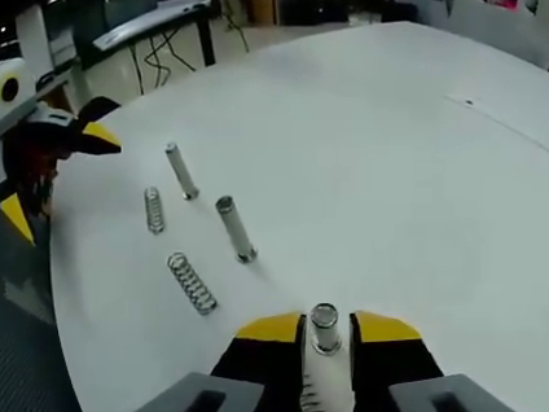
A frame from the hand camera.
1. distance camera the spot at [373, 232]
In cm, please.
19.9
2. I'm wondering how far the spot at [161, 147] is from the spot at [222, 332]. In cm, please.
26.4
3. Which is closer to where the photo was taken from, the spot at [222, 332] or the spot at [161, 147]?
spot at [222, 332]
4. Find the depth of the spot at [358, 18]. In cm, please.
365.0
